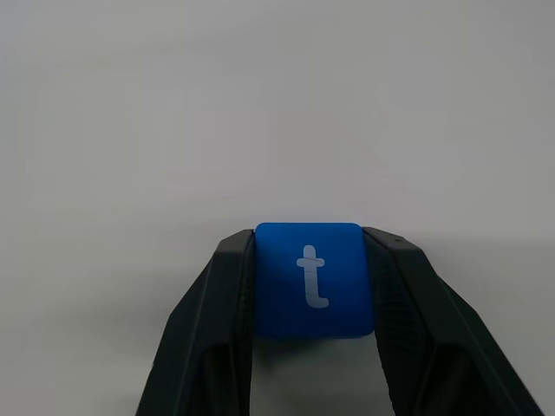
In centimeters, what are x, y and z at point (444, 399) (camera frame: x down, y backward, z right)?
(3.5, -6.2, 3.1)

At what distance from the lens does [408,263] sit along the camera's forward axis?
0.071m

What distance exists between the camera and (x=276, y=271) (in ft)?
0.294

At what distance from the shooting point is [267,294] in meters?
0.088

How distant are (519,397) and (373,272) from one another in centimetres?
3.7

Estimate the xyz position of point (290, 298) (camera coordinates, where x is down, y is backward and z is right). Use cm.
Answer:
(2.3, -8.7, 0.5)

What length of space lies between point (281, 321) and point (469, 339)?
0.042 metres

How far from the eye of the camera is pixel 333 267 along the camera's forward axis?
9.0 cm

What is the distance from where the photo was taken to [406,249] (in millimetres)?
75

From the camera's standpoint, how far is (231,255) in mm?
74

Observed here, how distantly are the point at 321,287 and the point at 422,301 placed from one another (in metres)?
0.029

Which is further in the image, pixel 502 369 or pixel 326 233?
pixel 326 233

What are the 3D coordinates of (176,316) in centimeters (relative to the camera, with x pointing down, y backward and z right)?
(2.0, -6.3, -1.8)

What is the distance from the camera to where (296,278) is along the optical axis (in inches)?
3.50

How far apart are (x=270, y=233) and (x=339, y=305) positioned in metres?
0.026

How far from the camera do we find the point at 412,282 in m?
0.067

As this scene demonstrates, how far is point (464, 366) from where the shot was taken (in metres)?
0.059

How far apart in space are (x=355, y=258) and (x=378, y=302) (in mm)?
14

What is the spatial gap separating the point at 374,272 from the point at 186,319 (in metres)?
0.046

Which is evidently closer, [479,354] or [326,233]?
[479,354]
